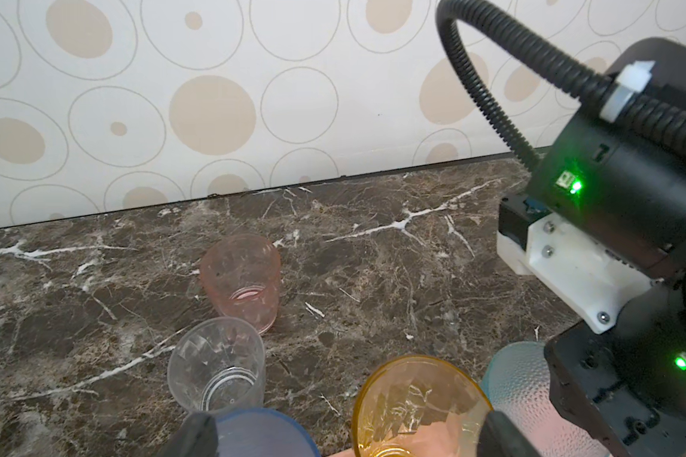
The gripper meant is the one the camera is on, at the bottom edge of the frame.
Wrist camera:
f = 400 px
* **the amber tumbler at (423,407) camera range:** 279 mm.
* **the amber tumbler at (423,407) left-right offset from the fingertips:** Right 56 mm.
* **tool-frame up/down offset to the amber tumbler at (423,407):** Down 152 mm.
